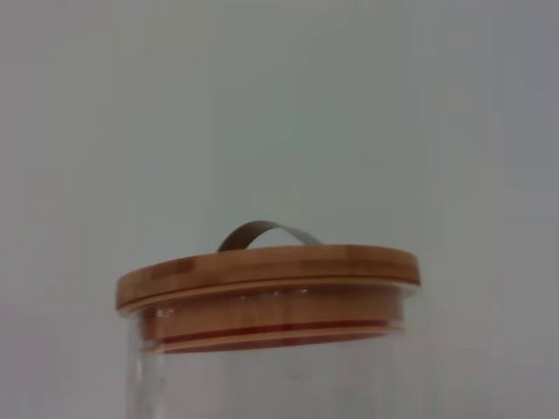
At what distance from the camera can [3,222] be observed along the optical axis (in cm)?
61.1

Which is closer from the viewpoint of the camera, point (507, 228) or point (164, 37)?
point (507, 228)

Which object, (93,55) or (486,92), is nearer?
(486,92)

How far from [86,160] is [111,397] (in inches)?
9.53

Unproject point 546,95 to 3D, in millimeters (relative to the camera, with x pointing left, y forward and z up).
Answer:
(-167, 342, 74)

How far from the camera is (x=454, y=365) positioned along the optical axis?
0.348m

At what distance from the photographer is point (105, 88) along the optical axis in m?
0.546

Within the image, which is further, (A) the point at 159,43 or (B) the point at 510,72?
(A) the point at 159,43

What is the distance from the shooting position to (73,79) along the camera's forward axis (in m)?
0.584

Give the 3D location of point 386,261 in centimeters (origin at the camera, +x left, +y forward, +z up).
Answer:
(-4.2, 21.9, -2.1)

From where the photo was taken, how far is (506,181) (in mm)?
347

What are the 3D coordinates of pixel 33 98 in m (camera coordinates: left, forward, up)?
(0.285, 0.605, 0.129)

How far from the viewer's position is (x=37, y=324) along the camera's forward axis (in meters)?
0.583

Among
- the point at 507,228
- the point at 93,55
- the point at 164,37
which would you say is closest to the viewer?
the point at 507,228

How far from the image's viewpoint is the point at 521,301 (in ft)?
1.099

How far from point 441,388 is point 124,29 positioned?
429 millimetres

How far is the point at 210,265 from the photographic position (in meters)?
0.202

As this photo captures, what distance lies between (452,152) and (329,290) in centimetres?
20.0

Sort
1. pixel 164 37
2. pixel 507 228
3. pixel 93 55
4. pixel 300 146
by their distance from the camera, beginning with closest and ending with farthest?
pixel 507 228 < pixel 300 146 < pixel 164 37 < pixel 93 55

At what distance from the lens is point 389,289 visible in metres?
0.226

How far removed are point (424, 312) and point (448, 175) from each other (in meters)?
0.095

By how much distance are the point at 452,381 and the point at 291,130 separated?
219 millimetres
